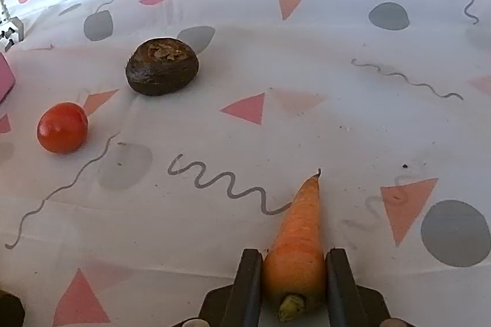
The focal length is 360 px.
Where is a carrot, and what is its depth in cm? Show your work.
Location: (299, 243)
Opposite edges: (269, 247), (323, 245)
Size in pixels = sqrt((323 - 269)^2 + (247 - 245)^2) = 54 px
Physical size ≈ 1.8 cm
Distance from the camera = focal length * physical size / size in pixels = 360 * 1.8 / 54 = 12.0 cm
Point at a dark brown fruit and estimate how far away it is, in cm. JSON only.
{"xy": [162, 75], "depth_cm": 19.2}
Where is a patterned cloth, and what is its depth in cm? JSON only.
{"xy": [474, 119], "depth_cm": 17.4}
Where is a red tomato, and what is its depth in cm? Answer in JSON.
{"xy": [62, 127], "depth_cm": 16.0}
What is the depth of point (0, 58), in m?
0.20
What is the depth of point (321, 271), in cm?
11.2
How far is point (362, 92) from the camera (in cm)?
19.2
